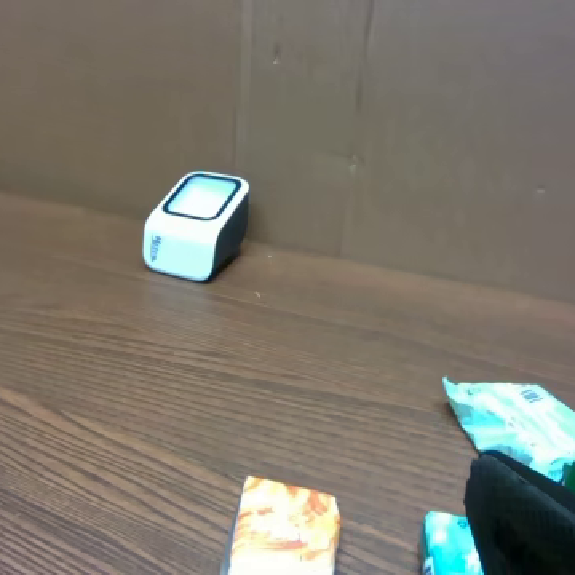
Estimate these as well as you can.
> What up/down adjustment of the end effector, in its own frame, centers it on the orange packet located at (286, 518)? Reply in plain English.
The up/down move of the end effector in its own frame that lines it up with the orange packet located at (286, 518) is 0.150 metres down.
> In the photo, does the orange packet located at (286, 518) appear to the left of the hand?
No.
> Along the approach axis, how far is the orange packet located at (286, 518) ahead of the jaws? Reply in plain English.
The along-axis distance from the fingertips to the orange packet located at (286, 518) works out to 0.122 metres.
